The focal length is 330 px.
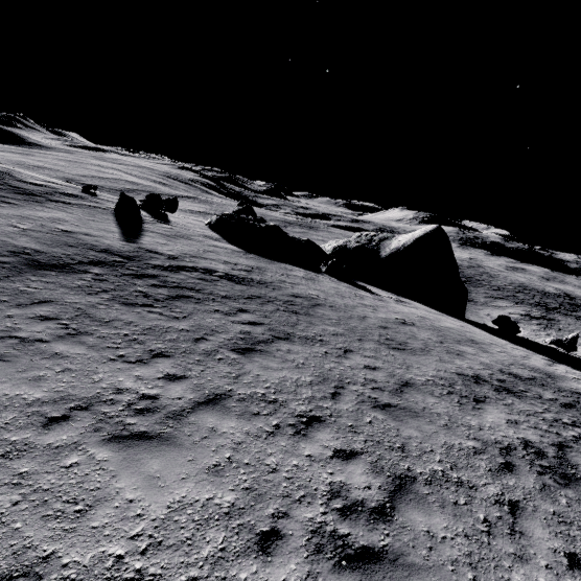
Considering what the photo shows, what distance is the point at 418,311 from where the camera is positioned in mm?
19088

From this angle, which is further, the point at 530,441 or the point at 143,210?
the point at 143,210

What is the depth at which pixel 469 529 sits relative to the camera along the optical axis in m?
5.65

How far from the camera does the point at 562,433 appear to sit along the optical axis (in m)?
9.35

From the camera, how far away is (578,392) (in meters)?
12.7

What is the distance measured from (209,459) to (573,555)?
6385mm

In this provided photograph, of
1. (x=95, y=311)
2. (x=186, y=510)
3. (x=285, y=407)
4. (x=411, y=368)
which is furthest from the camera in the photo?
(x=411, y=368)

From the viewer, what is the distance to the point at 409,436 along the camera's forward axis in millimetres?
7649

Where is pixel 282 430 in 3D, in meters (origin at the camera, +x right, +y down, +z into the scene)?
(-0.15, 2.88, 6.96)

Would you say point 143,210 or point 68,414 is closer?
point 68,414

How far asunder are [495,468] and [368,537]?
392 cm

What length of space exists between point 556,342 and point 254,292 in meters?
22.9

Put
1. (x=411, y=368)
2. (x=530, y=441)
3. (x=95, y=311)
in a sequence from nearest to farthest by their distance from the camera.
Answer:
(x=530, y=441)
(x=95, y=311)
(x=411, y=368)

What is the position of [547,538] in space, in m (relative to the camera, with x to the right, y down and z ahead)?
(4.51, 4.35, 5.80)

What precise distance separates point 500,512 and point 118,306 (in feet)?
35.3

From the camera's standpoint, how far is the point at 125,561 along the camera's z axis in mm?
4172

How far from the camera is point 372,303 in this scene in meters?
17.6

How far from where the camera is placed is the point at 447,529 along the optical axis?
556cm

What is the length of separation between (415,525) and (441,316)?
16.8 meters

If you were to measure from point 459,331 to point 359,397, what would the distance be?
11.0 m

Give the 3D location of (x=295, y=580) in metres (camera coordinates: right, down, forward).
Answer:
(0.07, 3.72, 4.36)

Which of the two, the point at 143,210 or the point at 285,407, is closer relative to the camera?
the point at 285,407

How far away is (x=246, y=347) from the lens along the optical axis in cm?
988
